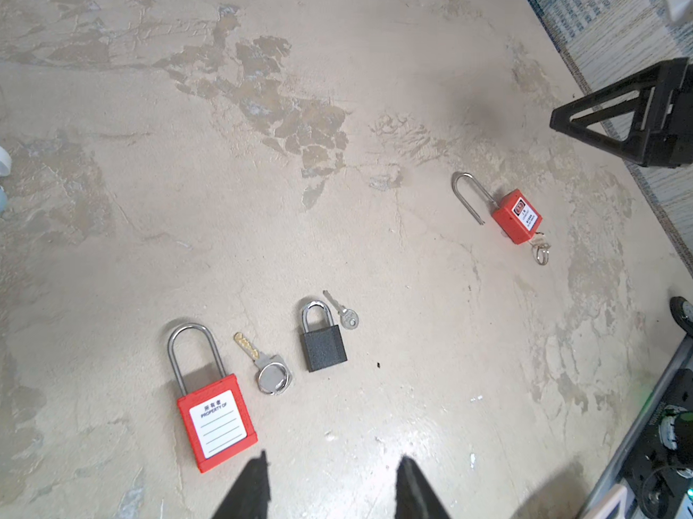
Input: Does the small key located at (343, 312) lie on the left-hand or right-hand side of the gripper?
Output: Right
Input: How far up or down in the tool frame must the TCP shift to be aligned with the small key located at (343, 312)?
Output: Down: 7.5 centimeters
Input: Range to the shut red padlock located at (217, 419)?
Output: 22.9 centimeters
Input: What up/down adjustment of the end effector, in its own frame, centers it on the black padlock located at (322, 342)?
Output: Down: 8.0 centimeters
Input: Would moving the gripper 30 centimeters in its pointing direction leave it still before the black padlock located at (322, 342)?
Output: No
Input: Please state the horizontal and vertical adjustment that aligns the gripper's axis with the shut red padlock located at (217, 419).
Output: Left: 7.1 centimeters, down: 9.2 centimeters
